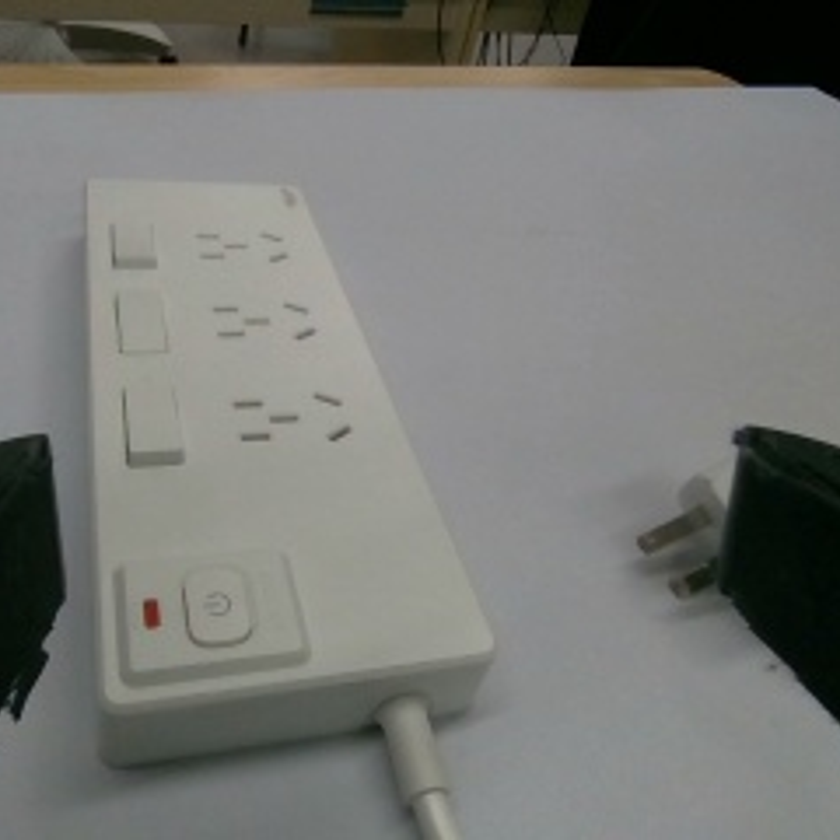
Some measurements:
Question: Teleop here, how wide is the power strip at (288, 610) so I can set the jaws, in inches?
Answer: around 3.2 inches

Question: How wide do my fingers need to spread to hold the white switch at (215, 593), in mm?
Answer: around 13 millimetres

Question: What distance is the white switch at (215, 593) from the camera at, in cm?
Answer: around 16.3 centimetres

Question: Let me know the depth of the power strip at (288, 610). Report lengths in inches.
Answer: around 6.4 inches

